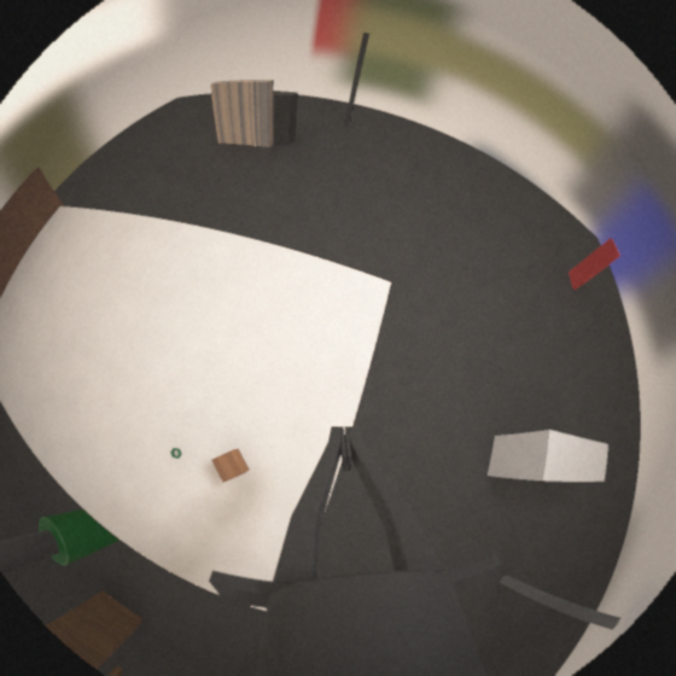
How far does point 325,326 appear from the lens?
0.340 meters

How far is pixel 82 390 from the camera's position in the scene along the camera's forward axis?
0.246 meters

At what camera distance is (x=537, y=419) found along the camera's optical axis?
1.339m

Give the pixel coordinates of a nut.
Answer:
(173,453)

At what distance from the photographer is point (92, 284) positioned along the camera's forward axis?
1.007 ft

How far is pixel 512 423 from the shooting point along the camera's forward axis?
130.6 centimetres

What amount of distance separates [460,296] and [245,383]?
64.29 inches

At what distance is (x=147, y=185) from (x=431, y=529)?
3.433m

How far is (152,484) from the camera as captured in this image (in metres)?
0.228

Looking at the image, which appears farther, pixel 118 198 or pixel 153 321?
pixel 118 198

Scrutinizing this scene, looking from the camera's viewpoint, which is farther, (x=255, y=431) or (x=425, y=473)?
(x=425, y=473)

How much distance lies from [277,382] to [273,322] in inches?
3.14

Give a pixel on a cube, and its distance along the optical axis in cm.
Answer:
(229, 465), 23.5 cm

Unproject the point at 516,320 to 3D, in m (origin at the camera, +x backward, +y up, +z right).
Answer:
(-1.603, 0.132, 1.347)

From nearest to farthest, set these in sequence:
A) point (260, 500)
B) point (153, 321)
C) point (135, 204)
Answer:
point (260, 500), point (153, 321), point (135, 204)

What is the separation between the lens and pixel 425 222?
1.810 metres

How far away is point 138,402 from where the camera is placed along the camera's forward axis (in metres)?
0.263

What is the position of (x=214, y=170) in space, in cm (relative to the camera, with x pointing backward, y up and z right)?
(-176.3, 150.4, -111.3)

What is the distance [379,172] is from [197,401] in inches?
95.84
